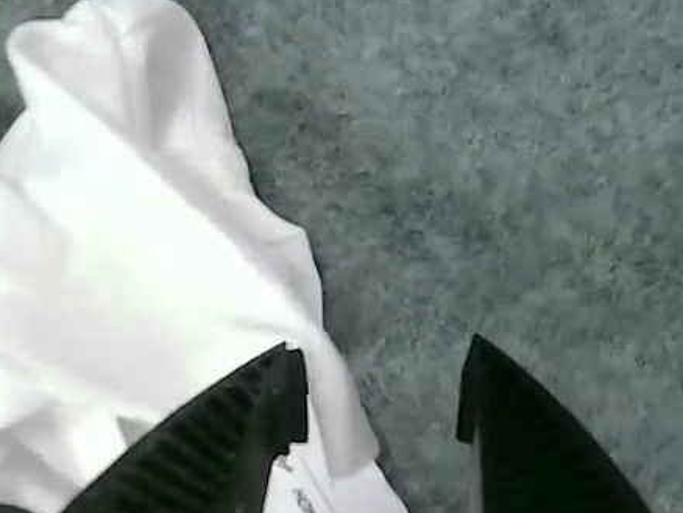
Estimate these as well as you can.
Estimate how far from the lens pixel (281, 175) is. In cm, please. Round it. Reply in plain English.
I'd say 16 centimeters.

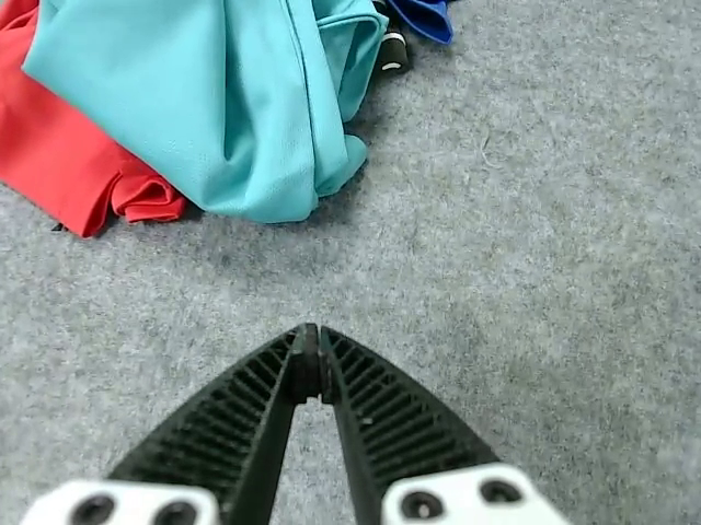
Estimate how far from the lens the red shirt @ (66, 164) is. In cm, please. Round it. Reply in plain English.
I'd say 26 centimeters.

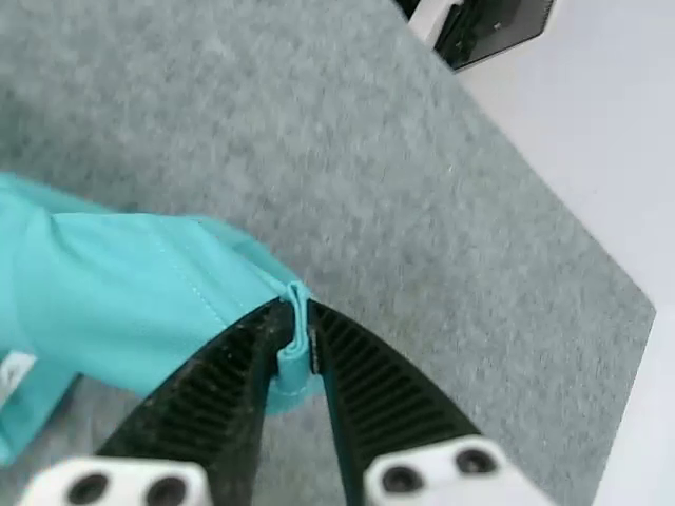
Estimate how far from the lens pixel (645, 77) is. In cm, please. Round it. Reply in plain English.
I'd say 65 centimeters.

